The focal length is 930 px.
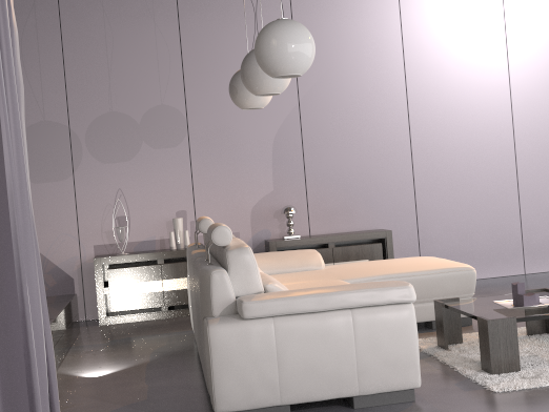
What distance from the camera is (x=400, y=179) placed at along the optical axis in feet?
27.7

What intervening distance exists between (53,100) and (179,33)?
4.03ft

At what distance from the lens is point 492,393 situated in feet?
13.7

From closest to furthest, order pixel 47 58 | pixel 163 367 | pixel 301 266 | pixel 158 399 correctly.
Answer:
pixel 158 399
pixel 163 367
pixel 301 266
pixel 47 58

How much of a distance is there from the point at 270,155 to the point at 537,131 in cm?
253

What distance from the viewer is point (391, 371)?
4118 millimetres

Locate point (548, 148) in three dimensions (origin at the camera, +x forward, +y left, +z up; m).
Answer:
(8.61, -2.58, 0.54)

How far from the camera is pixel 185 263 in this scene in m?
7.80

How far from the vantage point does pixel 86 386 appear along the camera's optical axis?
17.2ft

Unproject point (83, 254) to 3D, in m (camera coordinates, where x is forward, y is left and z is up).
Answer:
(8.12, 1.63, -0.42)

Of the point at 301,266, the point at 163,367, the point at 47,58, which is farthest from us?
the point at 47,58

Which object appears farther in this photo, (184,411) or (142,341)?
(142,341)

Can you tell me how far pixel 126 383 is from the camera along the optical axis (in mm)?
5222

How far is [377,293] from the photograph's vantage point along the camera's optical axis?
4109mm

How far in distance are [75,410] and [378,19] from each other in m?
5.00

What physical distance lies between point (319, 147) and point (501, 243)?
1.93 m

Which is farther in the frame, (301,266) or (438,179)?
(438,179)

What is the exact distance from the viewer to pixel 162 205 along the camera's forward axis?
8.19 meters

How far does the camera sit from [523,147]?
859cm

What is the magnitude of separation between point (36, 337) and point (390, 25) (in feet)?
20.9

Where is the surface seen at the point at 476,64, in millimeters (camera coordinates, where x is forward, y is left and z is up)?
(8518, -1876, 1311)

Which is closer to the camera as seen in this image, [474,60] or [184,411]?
[184,411]

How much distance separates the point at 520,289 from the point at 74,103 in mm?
4608
